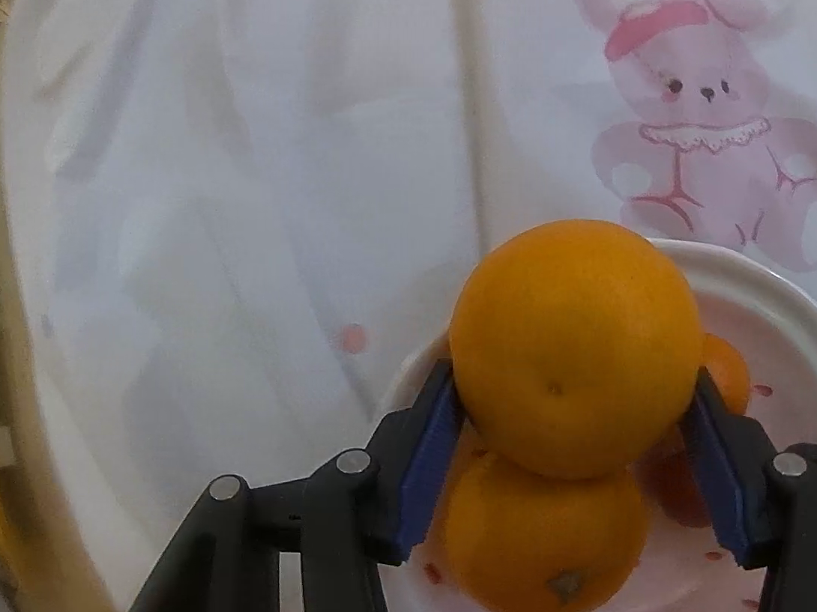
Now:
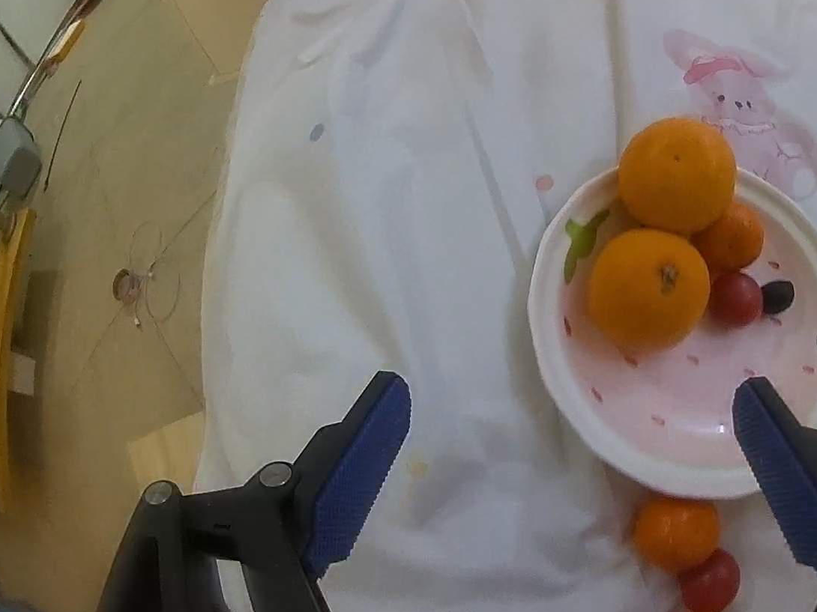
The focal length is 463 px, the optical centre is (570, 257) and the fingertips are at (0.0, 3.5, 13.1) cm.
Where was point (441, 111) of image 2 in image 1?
[180, 222]
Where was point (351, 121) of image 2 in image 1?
[74, 297]
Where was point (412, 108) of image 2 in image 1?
[148, 227]
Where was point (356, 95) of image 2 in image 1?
[80, 239]
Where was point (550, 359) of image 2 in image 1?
out of view
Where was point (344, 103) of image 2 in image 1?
[62, 265]
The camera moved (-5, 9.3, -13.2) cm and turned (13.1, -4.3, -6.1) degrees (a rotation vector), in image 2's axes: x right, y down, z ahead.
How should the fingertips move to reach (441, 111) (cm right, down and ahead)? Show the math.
In image 1: (180, 222)
Lens distortion: too large to triangulate
Estimated depth ≈ 26.2 cm
Right of the camera ≈ -7.8 cm
Down from the camera ≈ -8.8 cm
From the fingertips = (right, down, depth) - fingertips = (-7.8, -8.8, 26.2) - (0.0, 3.5, 13.1) = (-7.8, -12.3, 13.1) cm
Between the fingers? no
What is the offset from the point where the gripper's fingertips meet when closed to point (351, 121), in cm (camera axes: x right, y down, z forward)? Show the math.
In image 1: (74, 297)
Lens distortion: too large to triangulate
Estimated depth ≈ 23.2 cm
Right of the camera ≈ -12.4 cm
Down from the camera ≈ -7.6 cm
From the fingertips = (right, down, depth) - fingertips = (-12.4, -7.6, 23.2) - (0.0, 3.5, 13.1) = (-12.4, -11.1, 10.1) cm
Between the fingers? no
